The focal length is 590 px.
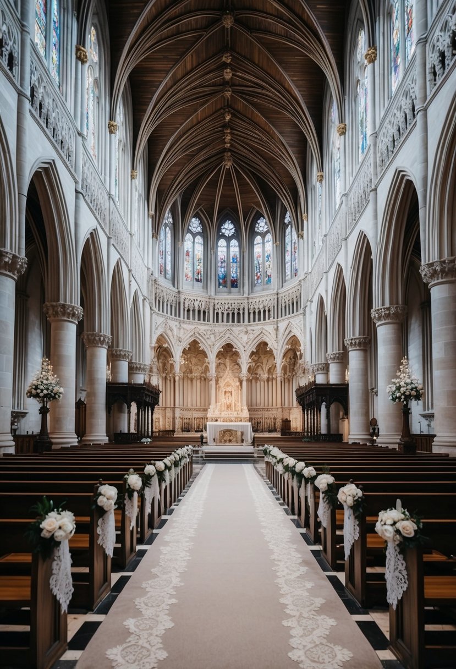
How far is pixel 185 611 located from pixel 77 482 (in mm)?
2259

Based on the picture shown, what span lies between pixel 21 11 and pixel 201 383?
104 ft

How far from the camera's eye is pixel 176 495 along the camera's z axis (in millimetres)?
14133

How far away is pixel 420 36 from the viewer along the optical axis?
48.6 feet

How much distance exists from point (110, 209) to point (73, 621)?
20.7 meters

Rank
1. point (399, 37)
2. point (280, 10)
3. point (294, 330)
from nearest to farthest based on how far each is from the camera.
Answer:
point (399, 37), point (280, 10), point (294, 330)

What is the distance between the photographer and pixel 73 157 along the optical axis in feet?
62.1

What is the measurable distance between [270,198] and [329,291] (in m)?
16.7

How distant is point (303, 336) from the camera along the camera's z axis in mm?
38500

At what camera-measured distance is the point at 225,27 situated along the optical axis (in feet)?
90.6

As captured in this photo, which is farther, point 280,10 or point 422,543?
point 280,10

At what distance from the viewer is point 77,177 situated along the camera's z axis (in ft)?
62.5

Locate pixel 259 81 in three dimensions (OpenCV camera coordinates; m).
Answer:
(1.62, -13.12, 30.61)

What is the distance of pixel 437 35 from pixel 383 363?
30.3 ft

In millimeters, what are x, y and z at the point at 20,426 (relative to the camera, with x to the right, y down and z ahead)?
(-8460, 3727, 24047)

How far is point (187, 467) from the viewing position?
18.4 meters

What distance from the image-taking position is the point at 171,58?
28.5 metres

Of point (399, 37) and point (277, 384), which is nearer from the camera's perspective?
point (399, 37)

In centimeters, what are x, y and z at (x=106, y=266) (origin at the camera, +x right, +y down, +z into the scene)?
(-485, -275, 2370)

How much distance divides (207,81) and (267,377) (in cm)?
2112

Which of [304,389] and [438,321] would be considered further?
[304,389]

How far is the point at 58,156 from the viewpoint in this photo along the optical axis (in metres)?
17.1

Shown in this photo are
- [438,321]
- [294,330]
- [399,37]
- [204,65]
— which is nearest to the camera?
[438,321]
